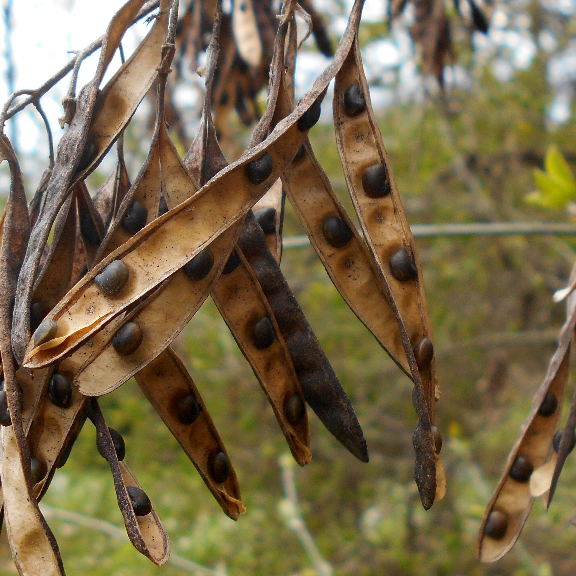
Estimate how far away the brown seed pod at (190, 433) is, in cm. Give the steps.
Endpoints: (146, 366), (245, 512)
Real span ≈ 2.6 cm
Span in pixels = √((245 - 146)² + (512 - 366)²) = 176 px
Focal length ≈ 1460 px
Depth = focal length × real span / span in pixels = 1460 × 2.6 / 176 = 21.6 cm
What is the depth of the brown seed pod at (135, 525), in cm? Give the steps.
Endpoints: (85, 408), (163, 563)
Real span ≈ 2.4 cm
Span in pixels = √((163 - 85)² + (563 - 408)²) = 174 px
Depth = focal length × real span / span in pixels = 1460 × 2.4 / 174 = 20.1 cm
